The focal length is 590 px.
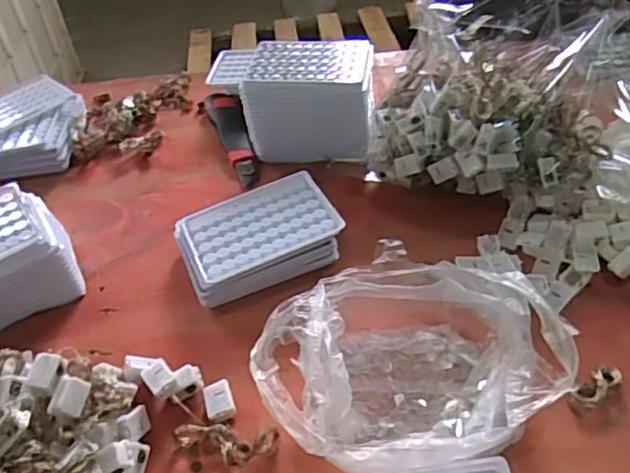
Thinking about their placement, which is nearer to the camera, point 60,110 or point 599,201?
point 599,201

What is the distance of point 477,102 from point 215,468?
36.7cm

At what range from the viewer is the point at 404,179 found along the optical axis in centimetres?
59.7

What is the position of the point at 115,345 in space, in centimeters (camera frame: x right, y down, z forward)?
(-16.8, 9.2, 50.1)

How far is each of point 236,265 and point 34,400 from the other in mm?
181

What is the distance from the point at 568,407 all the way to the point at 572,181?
205 millimetres

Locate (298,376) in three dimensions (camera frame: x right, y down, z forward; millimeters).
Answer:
(-12, 100, 423)

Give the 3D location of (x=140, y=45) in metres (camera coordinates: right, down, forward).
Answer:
(-0.671, -0.735, 2.285)

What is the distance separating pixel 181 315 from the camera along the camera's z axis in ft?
1.715

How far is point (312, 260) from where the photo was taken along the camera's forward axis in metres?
0.529

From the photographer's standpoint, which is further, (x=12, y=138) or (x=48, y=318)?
(x=12, y=138)

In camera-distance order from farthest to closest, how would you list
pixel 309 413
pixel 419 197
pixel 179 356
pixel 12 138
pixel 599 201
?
pixel 12 138 > pixel 419 197 > pixel 599 201 > pixel 179 356 > pixel 309 413

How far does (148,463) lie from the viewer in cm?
41.7

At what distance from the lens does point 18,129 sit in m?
0.692

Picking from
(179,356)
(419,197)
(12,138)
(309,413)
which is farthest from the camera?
(12,138)

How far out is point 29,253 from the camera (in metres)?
0.495

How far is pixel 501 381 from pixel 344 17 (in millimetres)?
1808

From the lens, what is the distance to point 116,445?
1.285 feet

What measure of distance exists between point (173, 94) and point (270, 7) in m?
1.552

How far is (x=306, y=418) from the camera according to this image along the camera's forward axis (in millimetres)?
385

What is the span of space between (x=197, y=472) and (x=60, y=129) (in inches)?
17.93

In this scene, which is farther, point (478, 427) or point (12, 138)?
point (12, 138)

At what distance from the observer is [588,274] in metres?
0.505
